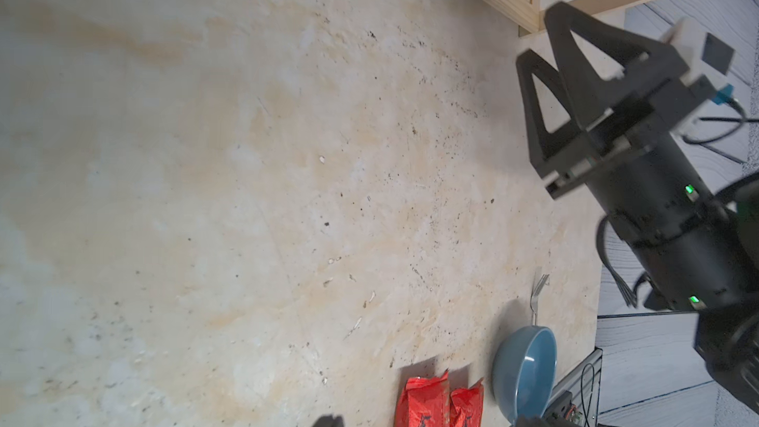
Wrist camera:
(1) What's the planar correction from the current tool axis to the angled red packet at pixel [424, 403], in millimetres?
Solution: right by 4mm and down by 173mm
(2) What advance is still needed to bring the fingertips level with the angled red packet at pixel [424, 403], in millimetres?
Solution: 142mm
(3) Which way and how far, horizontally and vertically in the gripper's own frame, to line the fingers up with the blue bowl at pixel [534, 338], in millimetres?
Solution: right by 133mm and down by 200mm
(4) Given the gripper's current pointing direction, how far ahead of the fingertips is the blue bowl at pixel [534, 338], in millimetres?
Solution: 244mm
